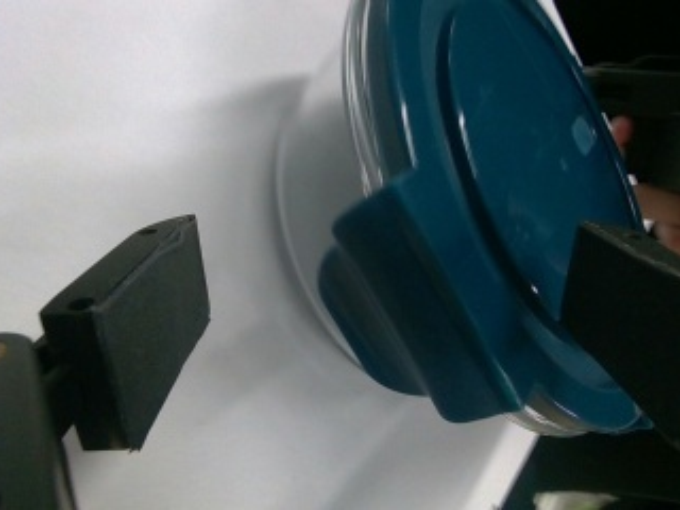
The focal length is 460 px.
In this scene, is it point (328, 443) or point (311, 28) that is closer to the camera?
point (328, 443)

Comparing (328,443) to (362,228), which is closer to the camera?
(362,228)

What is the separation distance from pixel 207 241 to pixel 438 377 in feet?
0.240

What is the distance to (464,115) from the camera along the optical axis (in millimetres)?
94

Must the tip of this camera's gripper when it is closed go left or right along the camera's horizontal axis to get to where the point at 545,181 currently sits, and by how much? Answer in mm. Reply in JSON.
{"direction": "right", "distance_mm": 43}

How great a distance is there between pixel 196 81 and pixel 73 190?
0.052 metres

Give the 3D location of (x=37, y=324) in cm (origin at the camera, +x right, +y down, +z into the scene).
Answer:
(-6.2, 1.4, 9.6)

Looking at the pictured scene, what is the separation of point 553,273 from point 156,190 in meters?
0.100

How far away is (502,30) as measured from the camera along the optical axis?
12.7 cm

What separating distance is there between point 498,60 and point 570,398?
0.274 feet

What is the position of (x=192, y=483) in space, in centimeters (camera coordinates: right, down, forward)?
(-3.4, 5.3, 10.8)

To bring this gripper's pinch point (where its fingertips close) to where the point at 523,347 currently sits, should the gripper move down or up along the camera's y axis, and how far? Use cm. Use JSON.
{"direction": "down", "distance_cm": 2.2}

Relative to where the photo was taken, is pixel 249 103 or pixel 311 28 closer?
pixel 249 103

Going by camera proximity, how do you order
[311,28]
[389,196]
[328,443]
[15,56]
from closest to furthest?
[389,196] < [15,56] < [328,443] < [311,28]

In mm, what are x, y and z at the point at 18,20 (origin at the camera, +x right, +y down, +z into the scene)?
(-76, -55, 110)

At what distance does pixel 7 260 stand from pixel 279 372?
70mm

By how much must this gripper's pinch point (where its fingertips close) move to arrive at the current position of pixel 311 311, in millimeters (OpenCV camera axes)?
(-17, 22, 38)

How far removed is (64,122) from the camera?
0.111 metres

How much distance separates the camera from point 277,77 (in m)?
0.163

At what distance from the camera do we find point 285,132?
0.522ft

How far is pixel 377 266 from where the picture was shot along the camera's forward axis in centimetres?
8.1

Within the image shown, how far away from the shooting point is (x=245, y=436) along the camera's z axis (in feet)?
0.392

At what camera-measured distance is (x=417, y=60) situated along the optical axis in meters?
0.091

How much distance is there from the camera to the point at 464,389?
8.6 centimetres

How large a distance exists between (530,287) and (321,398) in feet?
0.243

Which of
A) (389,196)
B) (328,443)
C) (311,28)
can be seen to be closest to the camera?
(389,196)

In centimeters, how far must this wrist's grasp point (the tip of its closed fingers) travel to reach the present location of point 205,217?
5.1
